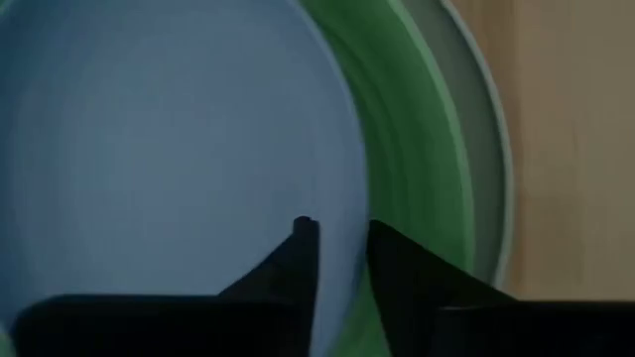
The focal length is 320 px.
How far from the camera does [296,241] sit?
0.085 metres

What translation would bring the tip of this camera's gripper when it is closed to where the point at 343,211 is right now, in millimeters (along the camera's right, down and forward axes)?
(-2, -8, 6)

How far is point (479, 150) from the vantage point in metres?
0.109

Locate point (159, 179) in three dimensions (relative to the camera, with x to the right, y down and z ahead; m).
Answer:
(-0.068, -0.001, 0.136)

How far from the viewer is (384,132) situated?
0.112 meters

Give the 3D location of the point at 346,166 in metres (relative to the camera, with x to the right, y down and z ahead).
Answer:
(0.010, -0.006, 0.116)

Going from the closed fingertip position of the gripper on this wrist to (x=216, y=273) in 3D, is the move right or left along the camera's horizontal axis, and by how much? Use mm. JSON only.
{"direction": "left", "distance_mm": 53}

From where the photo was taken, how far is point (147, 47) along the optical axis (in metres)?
0.132

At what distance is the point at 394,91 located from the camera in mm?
108

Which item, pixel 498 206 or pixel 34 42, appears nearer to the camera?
pixel 498 206

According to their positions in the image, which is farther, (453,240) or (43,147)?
(43,147)

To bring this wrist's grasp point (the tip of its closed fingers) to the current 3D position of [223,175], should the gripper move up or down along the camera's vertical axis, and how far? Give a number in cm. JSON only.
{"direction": "up", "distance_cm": 2.2}

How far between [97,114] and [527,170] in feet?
0.574

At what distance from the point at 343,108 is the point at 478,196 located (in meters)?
0.056

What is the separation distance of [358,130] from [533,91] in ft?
0.205

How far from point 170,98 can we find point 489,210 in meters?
0.131

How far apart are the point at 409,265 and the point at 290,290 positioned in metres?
0.029

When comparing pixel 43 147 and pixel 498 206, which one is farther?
pixel 43 147

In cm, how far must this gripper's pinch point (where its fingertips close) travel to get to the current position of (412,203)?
2.4

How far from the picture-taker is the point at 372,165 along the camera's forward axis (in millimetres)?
116

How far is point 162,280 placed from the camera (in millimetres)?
138

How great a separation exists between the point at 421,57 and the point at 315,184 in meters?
0.056

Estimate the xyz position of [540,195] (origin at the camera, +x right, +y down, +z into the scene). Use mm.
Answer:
(78, 5, 113)

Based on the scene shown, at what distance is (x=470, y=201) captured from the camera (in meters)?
0.105

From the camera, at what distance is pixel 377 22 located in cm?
10.6
